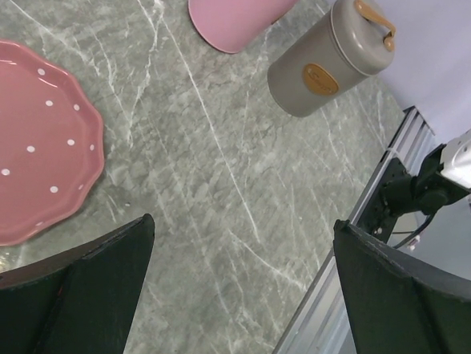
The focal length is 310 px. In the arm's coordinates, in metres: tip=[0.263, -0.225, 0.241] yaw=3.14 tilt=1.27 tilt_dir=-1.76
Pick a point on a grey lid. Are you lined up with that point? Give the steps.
Grey lid: pixel (360, 37)
Spot straight below the gripper: (138, 263)
Error right in the image ≈ 0.190 m
Error up in the image ≈ 0.266 m
Image right, in the arm's axes = (cos(yaw), sin(yaw)) = (cos(3.14), sin(3.14)) = (-1.000, 0.002)
Image up, in the arm's axes = (-sin(yaw), cos(yaw)) = (-0.002, -1.000)
Move = error right · image right + error up · image up = 0.190 · (-1.000, 0.002) + 0.266 · (-0.002, -1.000) = (-0.191, -0.266) m
Goal = tip + move = (0.263, -0.225) + (-0.191, -0.266) = (0.072, -0.491) m
Length of the move = √((-0.191)² + (-0.266)²) = 0.327 m
Lined up (within 0.02 m)? 0.327 ≥ 0.02, so no
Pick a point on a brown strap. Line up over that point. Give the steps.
Brown strap: pixel (364, 9)
Spot straight below the gripper: (138, 263)
Error right in the image ≈ 0.192 m
Error up in the image ≈ 0.305 m
Image right, in the arm's axes = (cos(yaw), sin(yaw)) = (cos(3.14), sin(3.14)) = (-1.000, 0.002)
Image up, in the arm's axes = (-sin(yaw), cos(yaw)) = (-0.002, -1.000)
Move = error right · image right + error up · image up = 0.192 · (-1.000, 0.002) + 0.305 · (-0.002, -1.000) = (-0.193, -0.305) m
Goal = tip + move = (0.263, -0.225) + (-0.193, -0.305) = (0.070, -0.530) m
Length of the move = √((-0.193)² + (-0.305)²) = 0.361 m
Lined up already (within 0.02 m)? 0.361 ≥ 0.02, so no
